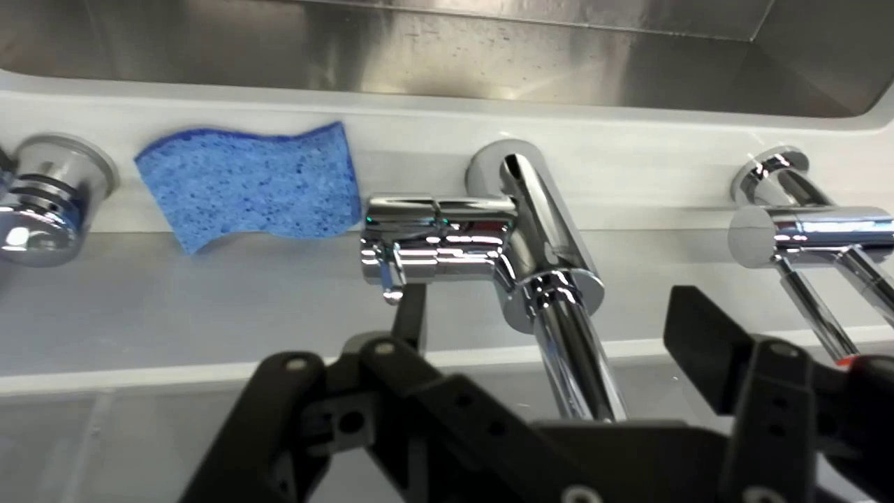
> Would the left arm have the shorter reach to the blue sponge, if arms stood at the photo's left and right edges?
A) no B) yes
B
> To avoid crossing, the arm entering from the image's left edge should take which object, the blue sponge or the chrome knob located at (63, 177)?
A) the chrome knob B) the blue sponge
A
